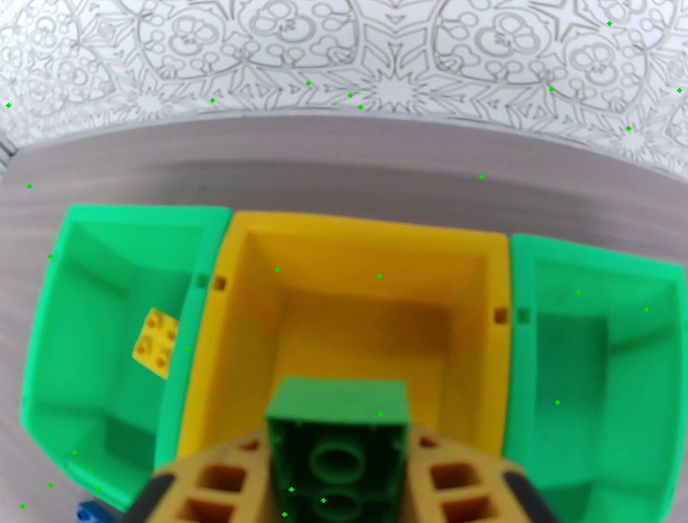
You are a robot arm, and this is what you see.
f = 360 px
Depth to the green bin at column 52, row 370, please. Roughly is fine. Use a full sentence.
Measured from the camera, the green bin at column 52, row 370 is 15 centimeters away.

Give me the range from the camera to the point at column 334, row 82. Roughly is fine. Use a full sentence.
As far as I can tell, the point at column 334, row 82 is 27 centimeters from the camera.

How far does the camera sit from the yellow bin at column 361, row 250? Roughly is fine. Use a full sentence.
Relative to the camera, the yellow bin at column 361, row 250 sits at a depth of 15 centimeters.

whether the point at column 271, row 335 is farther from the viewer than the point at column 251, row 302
yes

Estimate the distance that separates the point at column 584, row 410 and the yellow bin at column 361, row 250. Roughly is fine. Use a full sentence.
The real-world distance between the point at column 584, row 410 and the yellow bin at column 361, row 250 is approximately 18 centimeters.

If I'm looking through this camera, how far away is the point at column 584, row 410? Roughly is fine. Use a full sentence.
The depth of the point at column 584, row 410 is 17 centimeters.

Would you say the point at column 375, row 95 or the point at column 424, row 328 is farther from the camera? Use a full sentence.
Depth comparison of the point at column 375, row 95 and the point at column 424, row 328: the farther is the point at column 375, row 95.

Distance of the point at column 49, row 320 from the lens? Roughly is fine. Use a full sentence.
The point at column 49, row 320 appears at a camera distance of 15 centimeters.

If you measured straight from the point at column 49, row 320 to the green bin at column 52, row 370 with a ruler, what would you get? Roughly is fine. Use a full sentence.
Measured point to point, the point at column 49, row 320 and the green bin at column 52, row 370 are 3 centimeters apart.

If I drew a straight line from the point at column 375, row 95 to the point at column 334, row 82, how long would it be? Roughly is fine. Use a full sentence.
The point at column 334, row 82 lies at a distance from the point at column 375, row 95 of about 4 centimeters.

